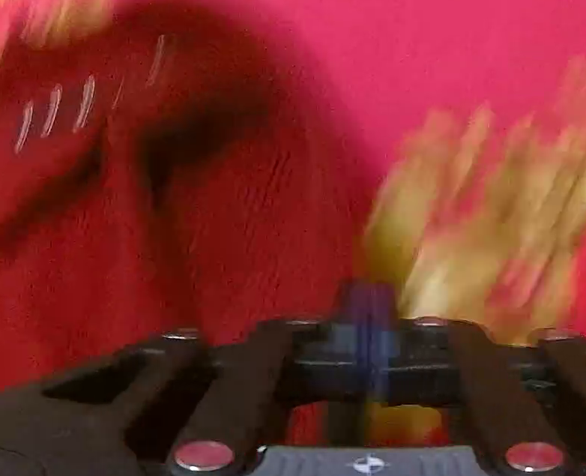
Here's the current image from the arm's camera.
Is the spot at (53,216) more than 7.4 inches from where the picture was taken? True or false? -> True.
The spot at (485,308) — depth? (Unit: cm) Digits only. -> 22.2
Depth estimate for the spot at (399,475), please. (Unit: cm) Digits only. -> 5.8
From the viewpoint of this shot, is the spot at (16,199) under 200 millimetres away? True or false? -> False.
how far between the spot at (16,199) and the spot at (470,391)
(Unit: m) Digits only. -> 0.361
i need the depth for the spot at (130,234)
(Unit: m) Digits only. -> 0.301
